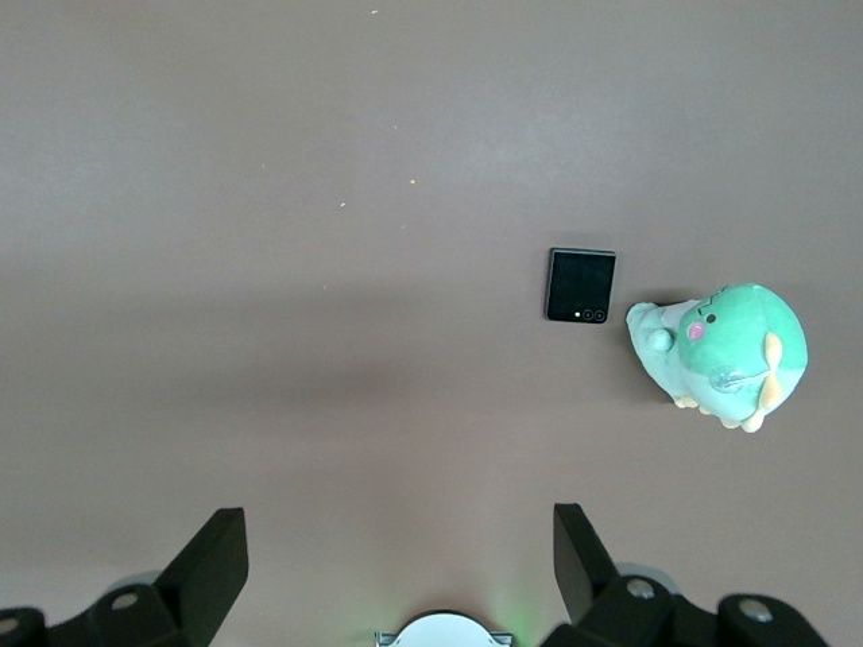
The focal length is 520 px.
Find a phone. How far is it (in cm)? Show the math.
Pixel: (580, 272)
Edge pixels: (577, 321), (583, 249)
Apparent span = sqrt((583 - 577)^2 + (321 - 249)^2) = 72 px
Actual span: about 8.2 cm
Depth = focal length * actual span / apparent span = 520 * 8.2 / 72 = 59.2 cm
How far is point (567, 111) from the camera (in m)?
0.558
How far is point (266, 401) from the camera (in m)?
0.639
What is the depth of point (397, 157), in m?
0.573
